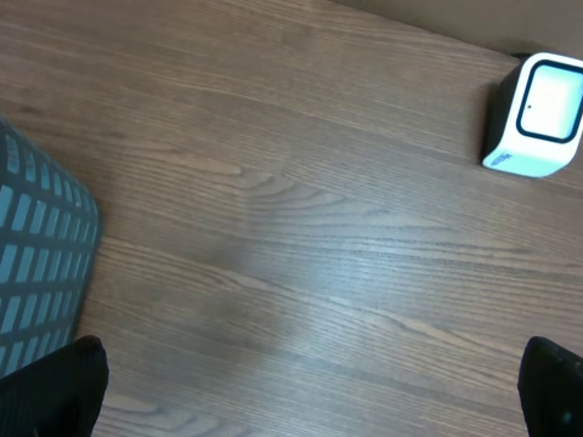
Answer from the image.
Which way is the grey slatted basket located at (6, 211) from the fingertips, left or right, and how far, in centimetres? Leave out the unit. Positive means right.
-19.1
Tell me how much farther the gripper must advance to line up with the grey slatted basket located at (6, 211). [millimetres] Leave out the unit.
155
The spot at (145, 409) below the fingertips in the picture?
yes
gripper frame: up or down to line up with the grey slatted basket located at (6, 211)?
down
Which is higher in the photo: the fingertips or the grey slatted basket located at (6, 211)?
the grey slatted basket located at (6, 211)
